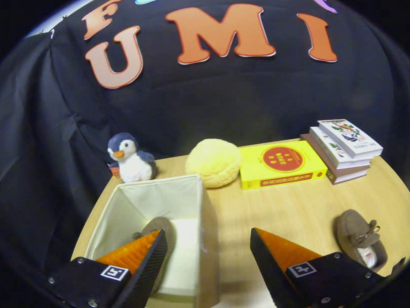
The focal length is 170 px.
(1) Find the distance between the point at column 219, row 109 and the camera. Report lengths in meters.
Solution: 0.630 meters.
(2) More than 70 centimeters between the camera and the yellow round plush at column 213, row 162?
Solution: No.
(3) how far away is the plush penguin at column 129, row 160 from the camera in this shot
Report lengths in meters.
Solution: 0.498 meters.
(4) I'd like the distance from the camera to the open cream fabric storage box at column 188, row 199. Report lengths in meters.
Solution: 0.324 meters.
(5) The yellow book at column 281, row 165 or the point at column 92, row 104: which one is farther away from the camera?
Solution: The point at column 92, row 104.
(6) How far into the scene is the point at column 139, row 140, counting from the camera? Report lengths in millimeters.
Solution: 766 millimeters.
